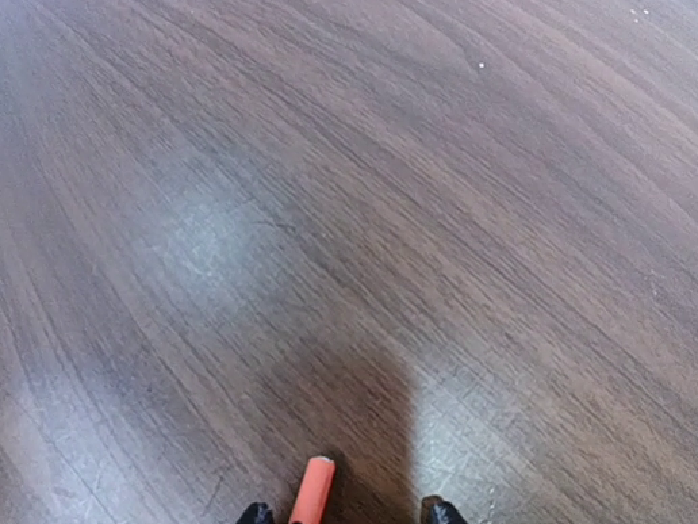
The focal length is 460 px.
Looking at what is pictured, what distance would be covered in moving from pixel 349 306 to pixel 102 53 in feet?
0.516

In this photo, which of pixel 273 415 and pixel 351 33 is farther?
pixel 351 33

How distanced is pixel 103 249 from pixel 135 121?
50mm

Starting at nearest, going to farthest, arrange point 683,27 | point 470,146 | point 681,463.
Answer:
1. point 681,463
2. point 470,146
3. point 683,27

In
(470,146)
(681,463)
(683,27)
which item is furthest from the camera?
(683,27)

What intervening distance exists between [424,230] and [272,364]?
0.052 meters

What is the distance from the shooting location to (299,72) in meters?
0.148

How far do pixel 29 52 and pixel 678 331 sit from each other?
0.293 meters

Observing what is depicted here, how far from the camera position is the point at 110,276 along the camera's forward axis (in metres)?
0.123

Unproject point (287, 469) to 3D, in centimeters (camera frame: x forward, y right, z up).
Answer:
(9.9, -1.4, -4.8)

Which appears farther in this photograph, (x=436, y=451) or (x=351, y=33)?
(x=351, y=33)

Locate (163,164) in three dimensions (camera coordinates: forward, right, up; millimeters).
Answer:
(137, -59, 32)

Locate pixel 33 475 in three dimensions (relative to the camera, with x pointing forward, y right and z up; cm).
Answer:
(10.0, -9.1, -6.1)

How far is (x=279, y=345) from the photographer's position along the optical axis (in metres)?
0.111

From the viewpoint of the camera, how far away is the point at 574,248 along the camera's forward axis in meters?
0.116

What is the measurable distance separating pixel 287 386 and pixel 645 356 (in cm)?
9.4

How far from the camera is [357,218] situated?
0.124m

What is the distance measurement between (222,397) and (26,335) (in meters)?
0.071

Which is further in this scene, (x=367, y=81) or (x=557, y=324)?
(x=367, y=81)

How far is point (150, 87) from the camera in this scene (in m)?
0.152

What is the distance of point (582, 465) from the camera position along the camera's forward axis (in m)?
0.094

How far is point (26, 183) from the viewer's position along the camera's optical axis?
5.56 inches

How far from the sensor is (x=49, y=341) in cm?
11.6
